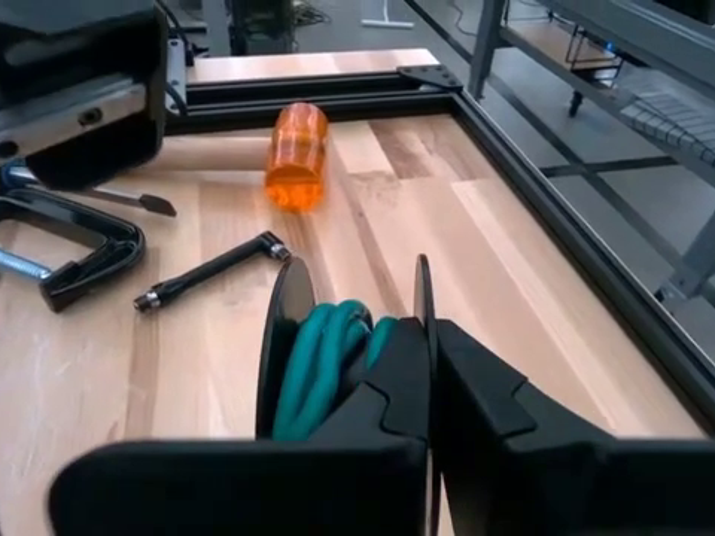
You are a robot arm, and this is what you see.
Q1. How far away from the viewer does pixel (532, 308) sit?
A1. ~13.2 in.

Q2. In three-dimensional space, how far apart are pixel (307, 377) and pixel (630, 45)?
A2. ~56.8 in.

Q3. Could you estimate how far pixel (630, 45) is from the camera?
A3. ~47.2 in.

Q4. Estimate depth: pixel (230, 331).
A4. ~12.4 in.

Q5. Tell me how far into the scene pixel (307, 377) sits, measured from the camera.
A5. ~3.7 in.

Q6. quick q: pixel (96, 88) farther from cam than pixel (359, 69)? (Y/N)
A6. N.

